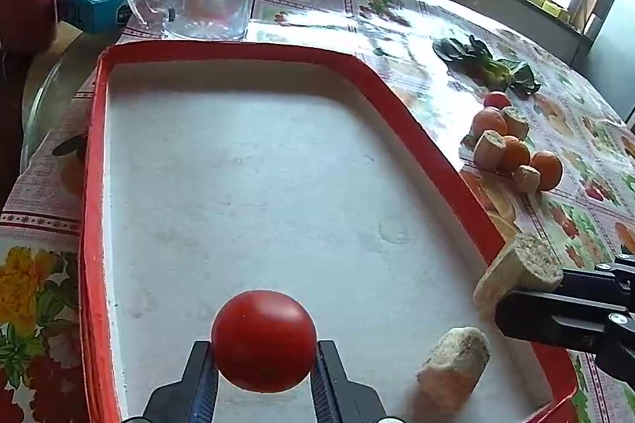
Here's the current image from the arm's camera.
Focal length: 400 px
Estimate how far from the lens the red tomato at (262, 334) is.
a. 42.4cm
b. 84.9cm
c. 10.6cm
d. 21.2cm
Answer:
c. 10.6cm
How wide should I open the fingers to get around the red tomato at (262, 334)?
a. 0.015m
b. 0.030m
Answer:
b. 0.030m
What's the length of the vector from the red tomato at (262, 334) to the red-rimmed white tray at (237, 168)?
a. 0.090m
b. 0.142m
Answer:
b. 0.142m
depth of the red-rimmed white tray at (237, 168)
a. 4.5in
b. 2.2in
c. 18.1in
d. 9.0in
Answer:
d. 9.0in
